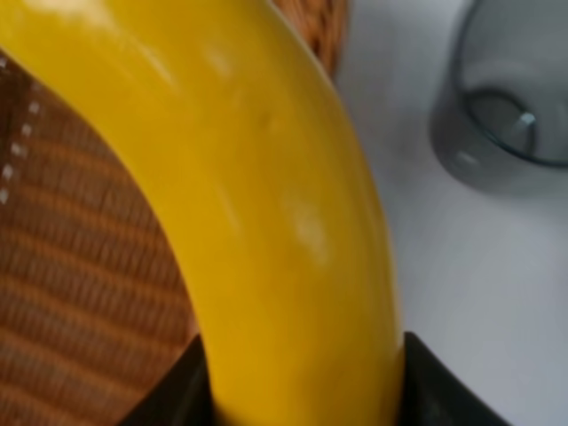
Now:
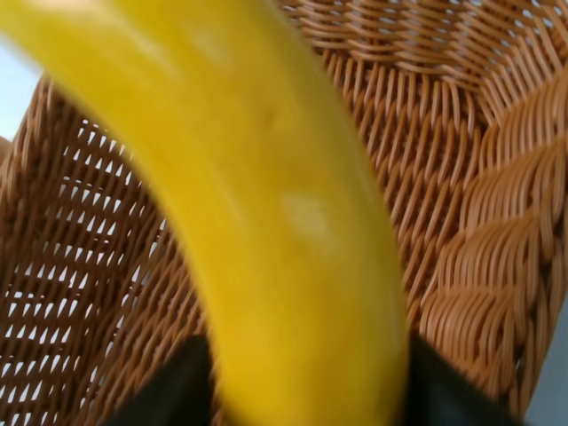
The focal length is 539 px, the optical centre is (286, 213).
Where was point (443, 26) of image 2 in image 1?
out of view
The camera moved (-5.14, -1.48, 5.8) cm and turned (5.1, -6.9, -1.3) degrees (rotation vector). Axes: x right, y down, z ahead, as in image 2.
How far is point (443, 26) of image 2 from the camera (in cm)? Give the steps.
Match in image 1: out of view, so can't triangulate
Estimated depth ≈ 22.0 cm
